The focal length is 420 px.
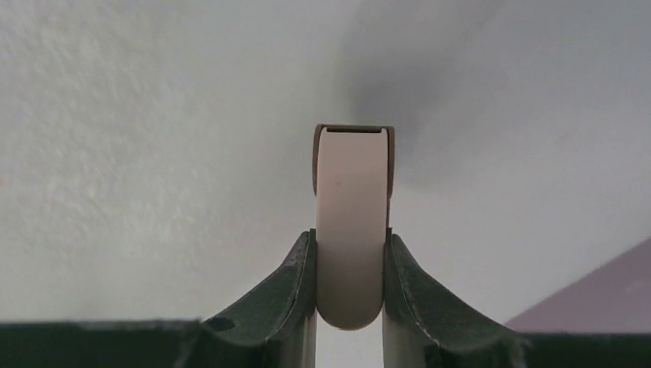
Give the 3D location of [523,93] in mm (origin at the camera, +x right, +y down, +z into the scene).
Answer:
(79, -36, 162)

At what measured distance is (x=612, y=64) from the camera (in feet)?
0.50

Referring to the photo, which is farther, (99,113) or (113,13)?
(99,113)

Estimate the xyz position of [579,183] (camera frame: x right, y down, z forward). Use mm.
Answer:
(125, -1, 196)

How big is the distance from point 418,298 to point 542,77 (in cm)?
11.7

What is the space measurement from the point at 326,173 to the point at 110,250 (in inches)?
6.00

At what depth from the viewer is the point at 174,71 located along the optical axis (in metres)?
0.16

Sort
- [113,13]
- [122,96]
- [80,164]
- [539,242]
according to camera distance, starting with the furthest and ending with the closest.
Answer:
[539,242], [80,164], [122,96], [113,13]

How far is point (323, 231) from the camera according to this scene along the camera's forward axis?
0.425ft

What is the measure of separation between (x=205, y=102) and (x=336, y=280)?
0.09 m

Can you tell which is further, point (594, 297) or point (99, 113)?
point (594, 297)

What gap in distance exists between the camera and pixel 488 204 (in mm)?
206

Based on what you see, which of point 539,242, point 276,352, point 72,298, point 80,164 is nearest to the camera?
point 276,352

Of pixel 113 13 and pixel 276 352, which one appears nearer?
pixel 276 352

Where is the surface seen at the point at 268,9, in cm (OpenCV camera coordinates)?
(-1.8, -5.8, 14.0)

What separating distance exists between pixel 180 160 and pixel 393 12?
0.351ft

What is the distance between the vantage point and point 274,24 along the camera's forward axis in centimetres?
14.4

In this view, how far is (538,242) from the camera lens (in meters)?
0.23

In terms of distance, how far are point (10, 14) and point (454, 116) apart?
158mm

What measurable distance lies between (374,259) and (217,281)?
147 mm

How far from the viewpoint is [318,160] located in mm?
132

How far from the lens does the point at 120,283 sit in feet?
0.81

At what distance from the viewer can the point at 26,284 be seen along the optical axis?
24.7 cm
